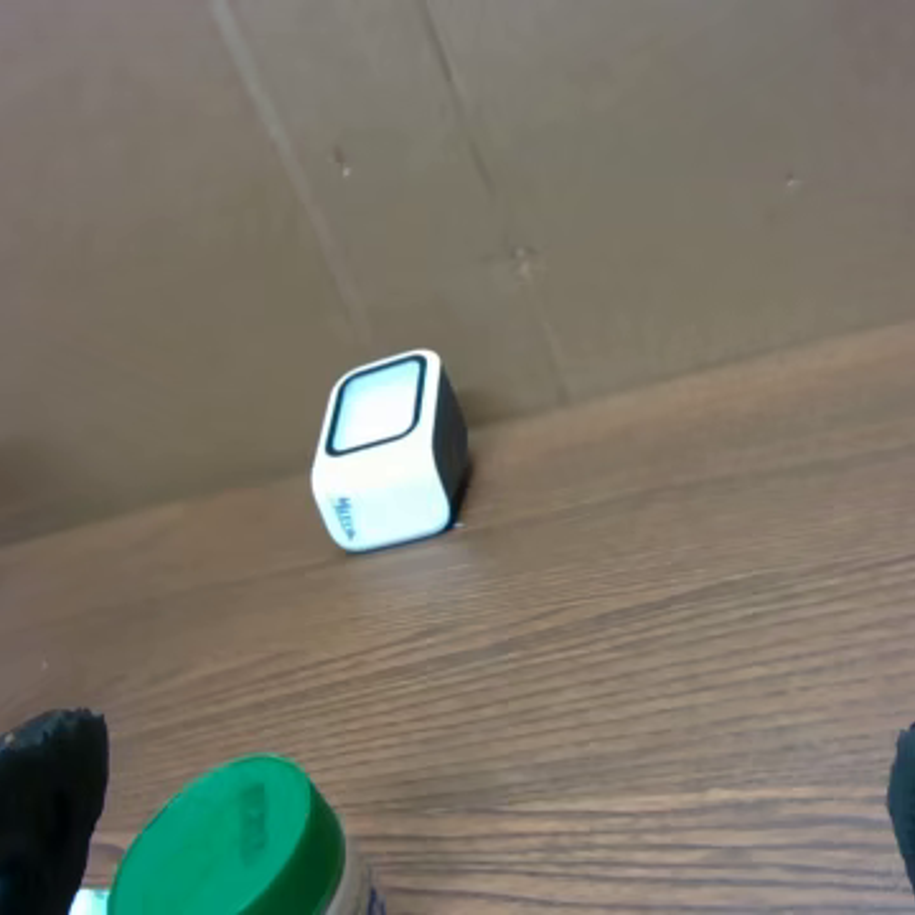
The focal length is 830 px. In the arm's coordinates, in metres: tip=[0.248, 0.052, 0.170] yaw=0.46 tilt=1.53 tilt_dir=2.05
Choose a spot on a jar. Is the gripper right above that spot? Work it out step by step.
Jar: at (240, 852)
Spot straight below the gripper: below the image
Gap right in the image ~ -0.119 m
Gap up in the image ~ 0.090 m
Image right, in the arm's axes = (cos(yaw), sin(yaw)) = (cos(0.46), sin(0.46)) = (0.896, 0.444)
Image up, in the arm's axes = (-sin(yaw), cos(yaw)) = (-0.444, 0.896)
Move = gap right * image right + gap up * image up = -0.119 * (0.896, 0.444) + 0.090 * (-0.444, 0.896) = (-0.147, 0.028) m
New position = tip + move = (0.248, 0.052) + (-0.147, 0.028) = (0.101, 0.080) m
Length of the move = sqrt((-0.147)**2 + 0.028**2) = 0.150 m
Lined up (within 0.02 m)? 0.150 >= 0.02, so no
